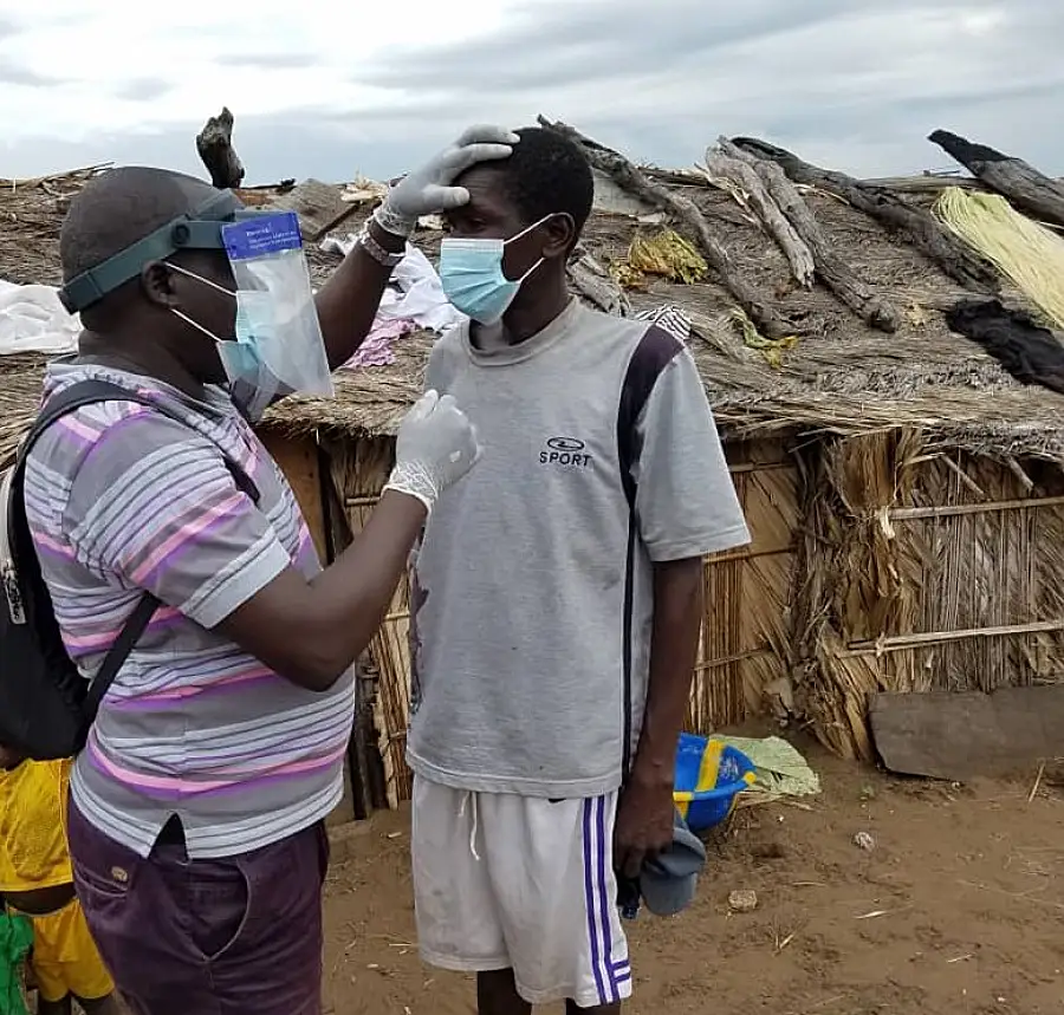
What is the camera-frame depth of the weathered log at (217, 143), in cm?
540.6
